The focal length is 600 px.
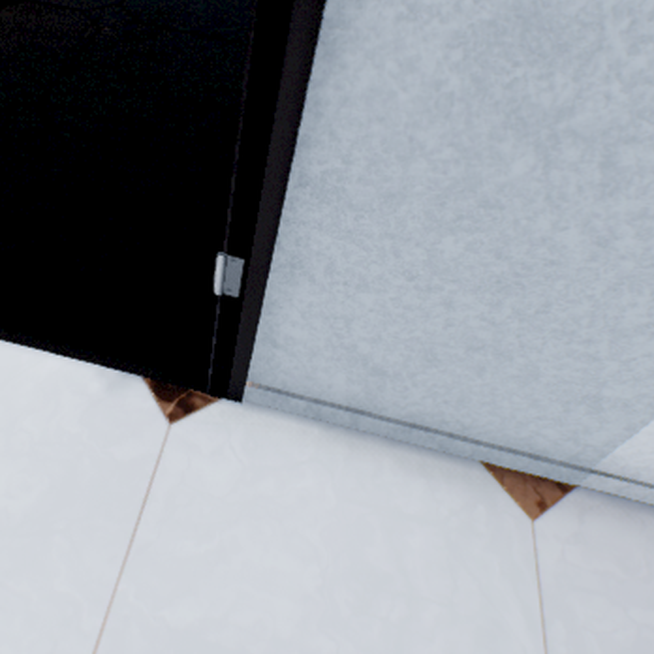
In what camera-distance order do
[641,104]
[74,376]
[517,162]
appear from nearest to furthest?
1. [641,104]
2. [517,162]
3. [74,376]

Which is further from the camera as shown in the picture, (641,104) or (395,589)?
(395,589)

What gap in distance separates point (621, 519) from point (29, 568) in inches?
45.4

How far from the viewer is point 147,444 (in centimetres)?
122

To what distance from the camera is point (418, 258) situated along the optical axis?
37.3 inches

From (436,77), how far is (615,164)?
0.25 m

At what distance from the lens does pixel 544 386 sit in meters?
1.16

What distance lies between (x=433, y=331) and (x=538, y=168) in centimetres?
36

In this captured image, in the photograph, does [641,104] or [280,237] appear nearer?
[641,104]

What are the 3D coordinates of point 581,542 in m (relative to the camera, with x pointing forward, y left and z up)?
(1.33, -0.48, -0.41)

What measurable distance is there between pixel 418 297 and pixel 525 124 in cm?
35

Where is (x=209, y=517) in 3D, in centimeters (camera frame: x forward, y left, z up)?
(118, 23, -36)

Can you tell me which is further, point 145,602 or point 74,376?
point 74,376

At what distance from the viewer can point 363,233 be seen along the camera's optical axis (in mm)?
919

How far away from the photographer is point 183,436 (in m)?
1.25

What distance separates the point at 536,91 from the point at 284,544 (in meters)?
0.88

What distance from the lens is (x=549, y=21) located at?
25.5 inches

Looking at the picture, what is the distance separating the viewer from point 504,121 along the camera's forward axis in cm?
75

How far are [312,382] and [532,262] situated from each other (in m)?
0.51

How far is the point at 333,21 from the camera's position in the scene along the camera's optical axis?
662 mm

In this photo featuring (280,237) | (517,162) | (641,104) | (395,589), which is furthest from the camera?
(395,589)

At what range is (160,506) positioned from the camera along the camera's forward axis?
1164 mm

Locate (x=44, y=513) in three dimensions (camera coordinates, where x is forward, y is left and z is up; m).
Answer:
(1.10, 0.53, -0.35)
